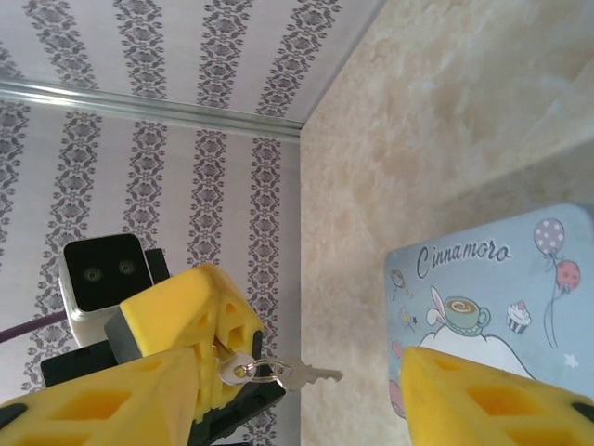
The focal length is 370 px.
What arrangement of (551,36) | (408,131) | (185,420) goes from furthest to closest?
(408,131)
(551,36)
(185,420)

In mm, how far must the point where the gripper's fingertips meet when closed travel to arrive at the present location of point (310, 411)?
654

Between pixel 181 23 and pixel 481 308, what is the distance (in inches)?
24.36

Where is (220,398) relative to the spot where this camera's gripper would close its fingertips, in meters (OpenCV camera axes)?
(-0.034, 0.039, 0.064)

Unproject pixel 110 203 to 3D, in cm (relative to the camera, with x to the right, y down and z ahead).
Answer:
(-38.9, -5.0, 75.8)

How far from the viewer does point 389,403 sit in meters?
0.425

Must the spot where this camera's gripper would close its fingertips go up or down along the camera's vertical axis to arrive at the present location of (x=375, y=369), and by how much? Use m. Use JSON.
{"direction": "down", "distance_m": 0.144}

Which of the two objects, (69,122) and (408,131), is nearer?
(408,131)

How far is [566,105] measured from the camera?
9.62 inches

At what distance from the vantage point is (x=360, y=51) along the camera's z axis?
567 mm

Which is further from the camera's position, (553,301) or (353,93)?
(353,93)

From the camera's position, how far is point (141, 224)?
767mm

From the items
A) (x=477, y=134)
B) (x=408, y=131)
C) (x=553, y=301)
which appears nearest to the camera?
(x=553, y=301)

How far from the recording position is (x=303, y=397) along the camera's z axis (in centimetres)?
71.1

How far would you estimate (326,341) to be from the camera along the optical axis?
0.621 meters

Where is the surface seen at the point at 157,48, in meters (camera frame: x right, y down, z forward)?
(-0.252, -0.321, 0.652)

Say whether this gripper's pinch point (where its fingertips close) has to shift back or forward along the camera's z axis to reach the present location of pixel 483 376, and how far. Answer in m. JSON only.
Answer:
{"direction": "back", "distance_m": 0.020}

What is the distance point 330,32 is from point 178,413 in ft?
2.135

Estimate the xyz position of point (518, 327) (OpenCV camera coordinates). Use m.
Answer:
(0.112, 0.051, 0.184)

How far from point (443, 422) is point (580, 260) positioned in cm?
13.3

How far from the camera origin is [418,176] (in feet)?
1.322

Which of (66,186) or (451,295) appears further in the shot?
(66,186)

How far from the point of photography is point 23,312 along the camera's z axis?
66.9cm

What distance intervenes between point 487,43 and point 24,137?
0.834m

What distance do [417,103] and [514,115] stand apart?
0.467ft

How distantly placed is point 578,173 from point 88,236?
30.81 inches

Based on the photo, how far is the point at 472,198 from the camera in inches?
12.66
